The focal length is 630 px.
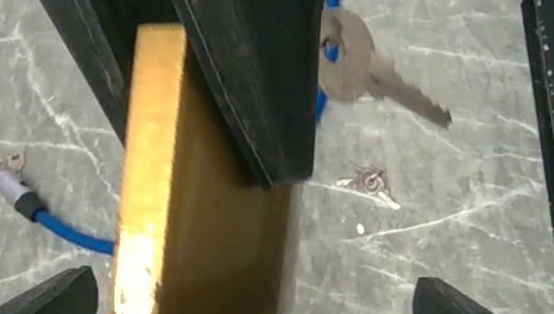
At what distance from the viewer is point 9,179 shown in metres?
0.605

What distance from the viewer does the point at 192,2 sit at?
0.277 feet

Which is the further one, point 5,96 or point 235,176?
point 5,96

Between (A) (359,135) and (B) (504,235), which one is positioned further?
(A) (359,135)

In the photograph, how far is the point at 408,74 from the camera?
50.7 cm

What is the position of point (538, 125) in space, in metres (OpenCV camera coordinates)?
(0.188, -0.022, 0.455)

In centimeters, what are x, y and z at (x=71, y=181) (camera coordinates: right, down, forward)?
(-19.6, 2.4, 60.4)

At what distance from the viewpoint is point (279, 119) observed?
3.83 inches

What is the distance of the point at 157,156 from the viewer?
89 mm

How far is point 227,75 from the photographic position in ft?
0.299

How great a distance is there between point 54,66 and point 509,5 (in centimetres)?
44.3

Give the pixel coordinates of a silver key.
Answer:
(378, 78)

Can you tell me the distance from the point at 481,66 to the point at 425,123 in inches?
2.35

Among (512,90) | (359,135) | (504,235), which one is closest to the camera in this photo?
(504,235)

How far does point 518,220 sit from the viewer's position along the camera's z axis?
0.435m

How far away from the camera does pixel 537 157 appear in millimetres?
446

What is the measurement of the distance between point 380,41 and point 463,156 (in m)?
0.123
